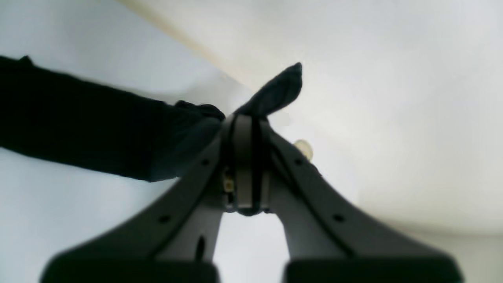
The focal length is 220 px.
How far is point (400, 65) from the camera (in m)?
0.461
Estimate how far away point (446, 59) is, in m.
0.421
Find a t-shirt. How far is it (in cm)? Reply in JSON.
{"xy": [98, 122], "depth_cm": 39.9}
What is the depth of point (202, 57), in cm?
54.2
